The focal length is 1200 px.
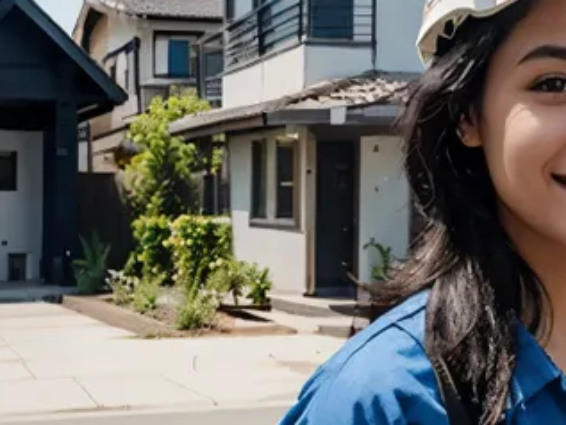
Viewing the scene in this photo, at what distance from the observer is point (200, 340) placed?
49.2ft

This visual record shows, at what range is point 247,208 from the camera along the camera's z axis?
1991 cm

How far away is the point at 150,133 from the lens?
22560 mm

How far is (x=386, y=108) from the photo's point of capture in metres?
15.2

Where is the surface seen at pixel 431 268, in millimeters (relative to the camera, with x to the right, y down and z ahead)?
(226, 86, 1821)

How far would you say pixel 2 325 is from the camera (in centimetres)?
1712

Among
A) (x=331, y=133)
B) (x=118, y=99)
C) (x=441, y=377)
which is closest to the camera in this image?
(x=441, y=377)

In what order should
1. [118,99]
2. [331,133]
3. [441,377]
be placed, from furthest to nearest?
1. [118,99]
2. [331,133]
3. [441,377]

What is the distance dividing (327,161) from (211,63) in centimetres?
1322

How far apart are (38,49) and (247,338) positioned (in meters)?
8.98

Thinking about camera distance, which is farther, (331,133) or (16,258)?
(16,258)

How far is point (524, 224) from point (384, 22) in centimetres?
1551

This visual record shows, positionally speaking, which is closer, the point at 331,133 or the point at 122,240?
the point at 331,133

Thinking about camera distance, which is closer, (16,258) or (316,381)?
(316,381)

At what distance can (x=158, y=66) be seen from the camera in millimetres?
33836

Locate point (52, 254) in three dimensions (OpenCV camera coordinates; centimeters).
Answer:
(-411, 74, 2213)

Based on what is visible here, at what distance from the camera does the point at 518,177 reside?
5.73 ft

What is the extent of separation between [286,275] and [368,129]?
9.10 feet

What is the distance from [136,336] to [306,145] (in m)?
3.71

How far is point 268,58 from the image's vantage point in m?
18.6

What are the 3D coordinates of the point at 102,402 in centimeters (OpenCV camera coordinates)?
(-163, 173, 1126)

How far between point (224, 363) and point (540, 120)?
11.8m

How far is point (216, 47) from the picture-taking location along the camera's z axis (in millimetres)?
28180
